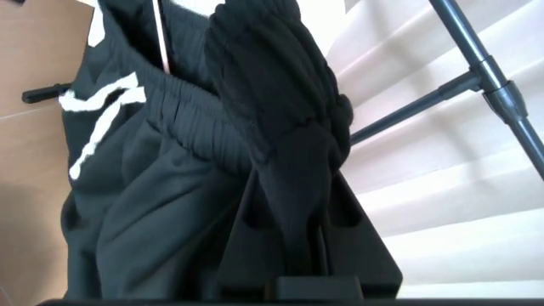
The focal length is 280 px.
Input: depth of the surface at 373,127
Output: 462 mm
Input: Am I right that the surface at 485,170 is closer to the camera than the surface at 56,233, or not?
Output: Yes
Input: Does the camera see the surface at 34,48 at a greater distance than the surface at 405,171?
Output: Yes
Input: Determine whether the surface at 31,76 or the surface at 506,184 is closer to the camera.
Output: The surface at 506,184
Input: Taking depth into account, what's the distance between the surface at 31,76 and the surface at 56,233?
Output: 617 mm
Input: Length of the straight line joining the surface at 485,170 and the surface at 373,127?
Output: 367 mm
